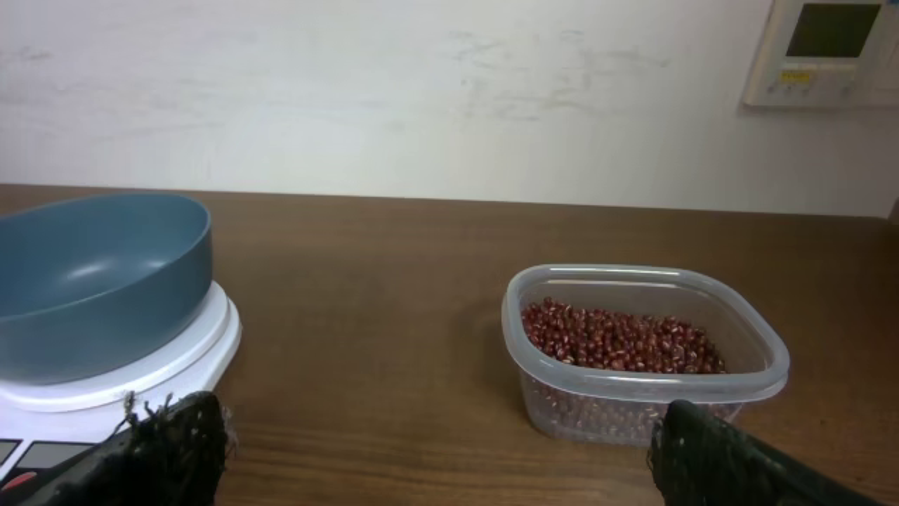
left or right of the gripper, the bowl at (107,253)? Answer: left
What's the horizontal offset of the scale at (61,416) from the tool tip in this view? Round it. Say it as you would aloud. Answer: nine inches to the left
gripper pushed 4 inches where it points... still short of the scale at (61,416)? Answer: yes
